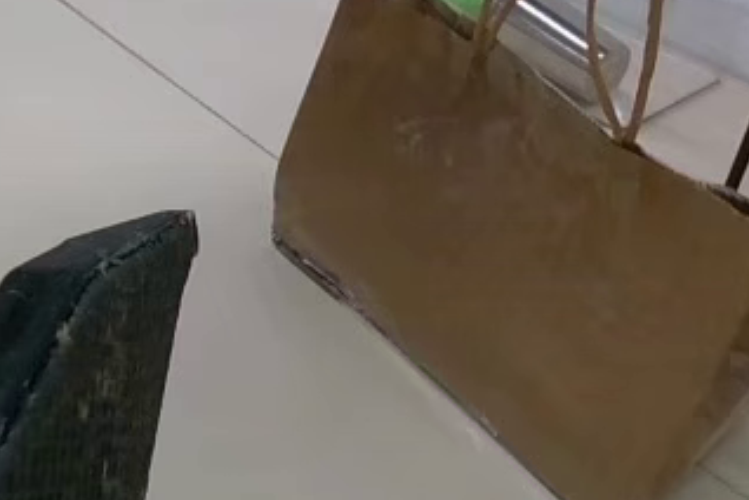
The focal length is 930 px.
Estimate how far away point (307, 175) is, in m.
0.38
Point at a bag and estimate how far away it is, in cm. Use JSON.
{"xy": [524, 251], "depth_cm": 31.3}
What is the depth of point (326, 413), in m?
0.33
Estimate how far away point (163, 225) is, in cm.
9.4
